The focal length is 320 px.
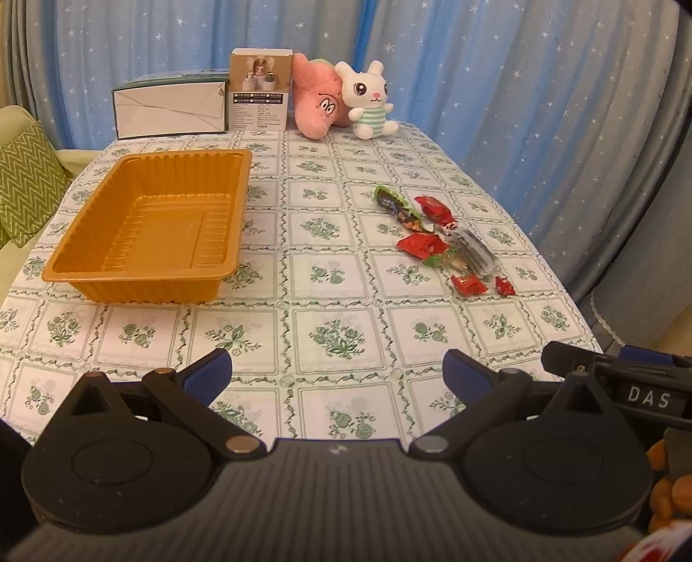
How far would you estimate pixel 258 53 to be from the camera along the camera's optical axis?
54.8cm

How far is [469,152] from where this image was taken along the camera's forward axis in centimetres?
96.6

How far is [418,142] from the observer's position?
74.6 cm

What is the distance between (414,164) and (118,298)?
1.899ft

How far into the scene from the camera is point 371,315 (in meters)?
0.337

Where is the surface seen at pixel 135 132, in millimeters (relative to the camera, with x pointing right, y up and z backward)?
(-457, 318, -576)

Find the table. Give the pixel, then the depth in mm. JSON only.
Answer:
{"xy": [346, 268], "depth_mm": 383}

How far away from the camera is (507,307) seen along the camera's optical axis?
37.4 centimetres

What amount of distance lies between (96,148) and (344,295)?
1339 mm

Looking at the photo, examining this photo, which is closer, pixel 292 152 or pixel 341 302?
pixel 341 302

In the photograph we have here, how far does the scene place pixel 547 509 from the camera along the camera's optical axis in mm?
35

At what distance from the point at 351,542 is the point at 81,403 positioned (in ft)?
0.261

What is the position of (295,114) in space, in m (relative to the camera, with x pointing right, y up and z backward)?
(-0.094, 0.354, -0.655)

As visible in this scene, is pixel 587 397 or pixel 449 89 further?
pixel 449 89

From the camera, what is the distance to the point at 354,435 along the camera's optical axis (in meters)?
0.242

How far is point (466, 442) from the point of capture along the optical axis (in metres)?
0.059

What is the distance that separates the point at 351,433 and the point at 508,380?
19.3cm

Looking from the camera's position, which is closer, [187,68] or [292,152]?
[292,152]
